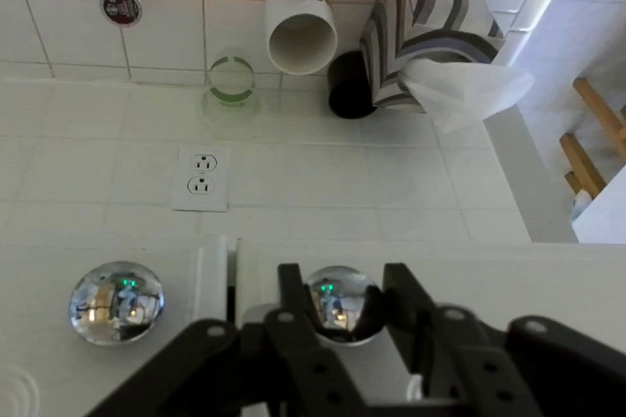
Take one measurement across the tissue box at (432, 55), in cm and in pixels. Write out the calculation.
Actual size ≈ 15.6 cm
Endpoints: (363, 55), (495, 55)
Apparent size = 495 - 363 = 132 px
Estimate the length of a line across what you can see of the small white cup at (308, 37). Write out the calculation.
Actual size ≈ 8.1 cm
Endpoints: (267, 37), (337, 37)
Apparent size = 337 - 267 = 70 px
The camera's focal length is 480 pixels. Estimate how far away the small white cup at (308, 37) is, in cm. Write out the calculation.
Depth = focal length × actual size / apparent size = 480 × 8.1 / 70 = 55.5 cm
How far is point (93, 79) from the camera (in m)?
0.703
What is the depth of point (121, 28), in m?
0.635
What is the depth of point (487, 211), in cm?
60.7
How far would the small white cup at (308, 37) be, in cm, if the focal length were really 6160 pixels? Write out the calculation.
Depth = focal length × actual size / apparent size = 6160 × 8.1 / 70 = 712.8 cm
